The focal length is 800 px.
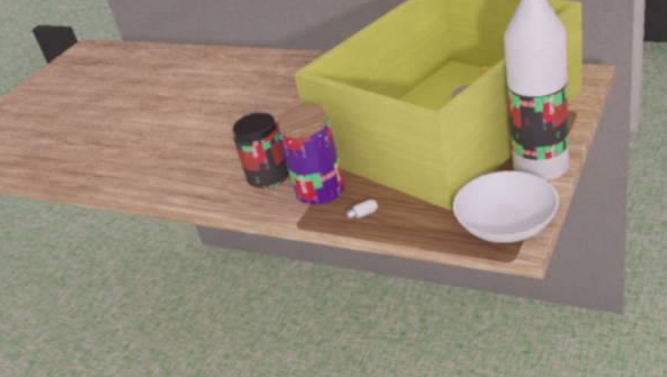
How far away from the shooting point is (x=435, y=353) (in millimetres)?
2054

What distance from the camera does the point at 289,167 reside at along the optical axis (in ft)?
4.183

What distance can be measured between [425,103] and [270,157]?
0.337 metres

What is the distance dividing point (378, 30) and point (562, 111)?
15.48 inches

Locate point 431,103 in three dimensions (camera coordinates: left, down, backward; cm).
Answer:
(-18.3, -15.9, -148.5)

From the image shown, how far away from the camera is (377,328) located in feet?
7.114

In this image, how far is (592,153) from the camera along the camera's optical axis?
1774 millimetres

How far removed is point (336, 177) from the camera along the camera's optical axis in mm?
1284

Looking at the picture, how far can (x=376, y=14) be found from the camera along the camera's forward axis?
180.3 centimetres

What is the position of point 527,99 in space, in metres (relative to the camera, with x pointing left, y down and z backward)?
(-0.285, -0.130, -1.159)

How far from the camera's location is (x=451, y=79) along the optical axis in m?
1.542

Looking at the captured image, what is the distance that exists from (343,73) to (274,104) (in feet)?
0.847

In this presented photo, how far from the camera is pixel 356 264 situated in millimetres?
2362

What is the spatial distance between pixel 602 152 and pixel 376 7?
1.983 ft

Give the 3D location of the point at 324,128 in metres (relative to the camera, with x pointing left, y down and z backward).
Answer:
(0.013, -0.093, -1.238)

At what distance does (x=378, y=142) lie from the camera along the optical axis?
1.257m

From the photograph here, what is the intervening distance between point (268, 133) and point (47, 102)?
72.7 centimetres

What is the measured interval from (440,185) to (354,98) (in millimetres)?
190
